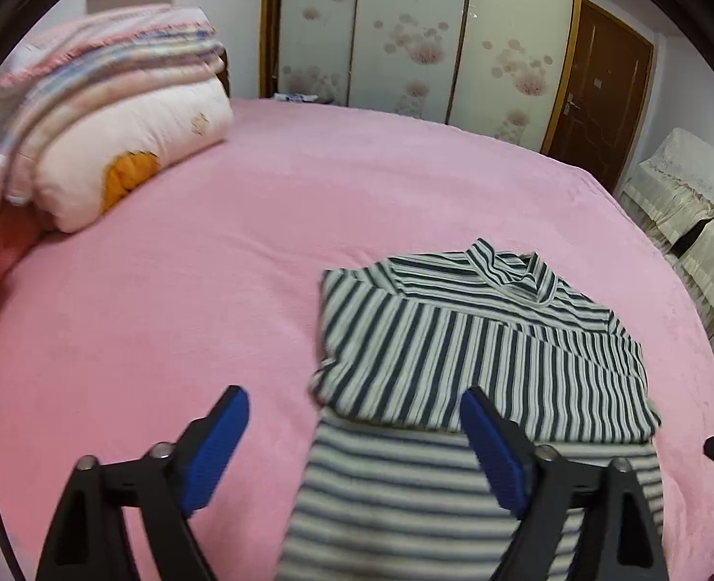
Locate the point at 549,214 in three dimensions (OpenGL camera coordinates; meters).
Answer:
(0.457, 0.187, -0.591)

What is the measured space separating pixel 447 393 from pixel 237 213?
1.305 ft

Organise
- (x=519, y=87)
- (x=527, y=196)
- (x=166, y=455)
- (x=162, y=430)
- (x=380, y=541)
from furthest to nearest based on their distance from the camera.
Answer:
(x=519, y=87), (x=527, y=196), (x=162, y=430), (x=380, y=541), (x=166, y=455)

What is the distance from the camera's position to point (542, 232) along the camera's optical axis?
1.672 ft

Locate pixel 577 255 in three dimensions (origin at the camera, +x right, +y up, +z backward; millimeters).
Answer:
(428, 75, -465)

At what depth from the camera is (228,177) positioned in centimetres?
55.4

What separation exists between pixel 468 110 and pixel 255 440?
215.0 cm

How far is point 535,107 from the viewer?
1.470 metres

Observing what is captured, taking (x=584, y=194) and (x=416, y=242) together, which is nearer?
(x=416, y=242)

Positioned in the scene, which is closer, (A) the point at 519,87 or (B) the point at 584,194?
(B) the point at 584,194

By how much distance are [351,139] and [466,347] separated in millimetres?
769

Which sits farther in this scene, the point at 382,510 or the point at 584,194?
the point at 584,194

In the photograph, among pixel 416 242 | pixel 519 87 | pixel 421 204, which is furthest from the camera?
pixel 519 87

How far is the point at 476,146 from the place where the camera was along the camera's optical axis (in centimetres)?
99.4

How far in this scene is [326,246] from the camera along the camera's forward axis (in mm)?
392

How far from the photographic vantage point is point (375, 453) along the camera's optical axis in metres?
0.200

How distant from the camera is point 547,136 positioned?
1564mm

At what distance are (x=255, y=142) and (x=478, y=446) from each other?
889 mm

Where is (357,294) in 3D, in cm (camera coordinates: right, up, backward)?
(0.0, -0.4, -32.1)

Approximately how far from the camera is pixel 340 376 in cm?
24.5

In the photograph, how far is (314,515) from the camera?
15.9 cm

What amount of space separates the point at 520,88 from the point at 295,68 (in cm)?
159.7

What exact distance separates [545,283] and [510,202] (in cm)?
31.6
